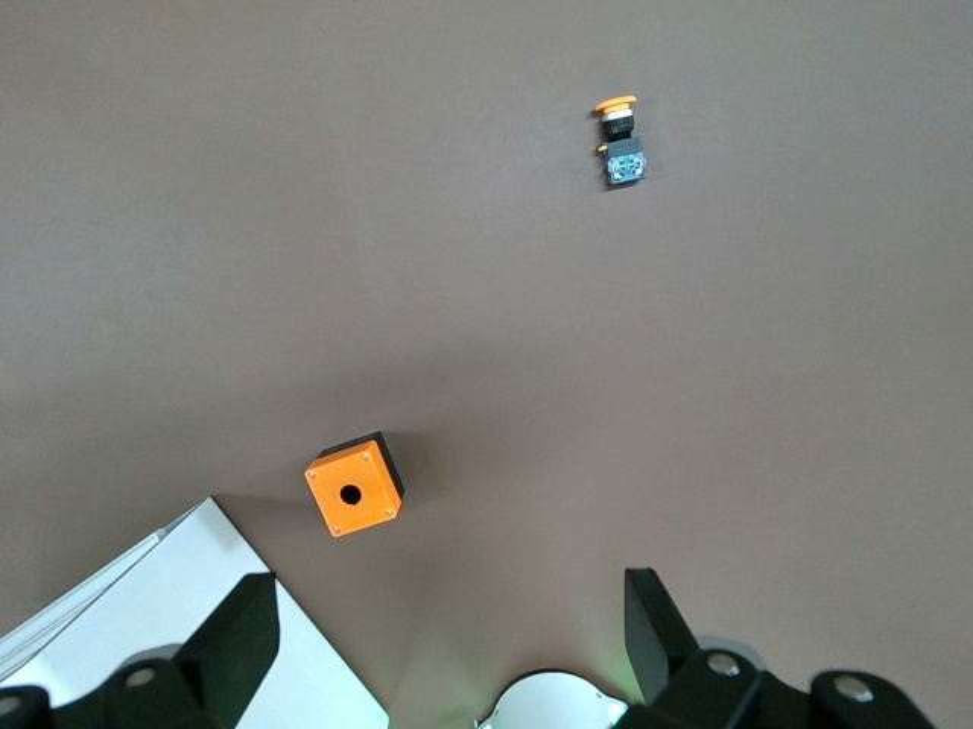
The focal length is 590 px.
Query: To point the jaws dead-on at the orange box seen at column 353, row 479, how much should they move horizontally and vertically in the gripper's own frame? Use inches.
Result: left: 4.8 inches / down: 4.0 inches
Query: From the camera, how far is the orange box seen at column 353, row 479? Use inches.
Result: around 23.1 inches
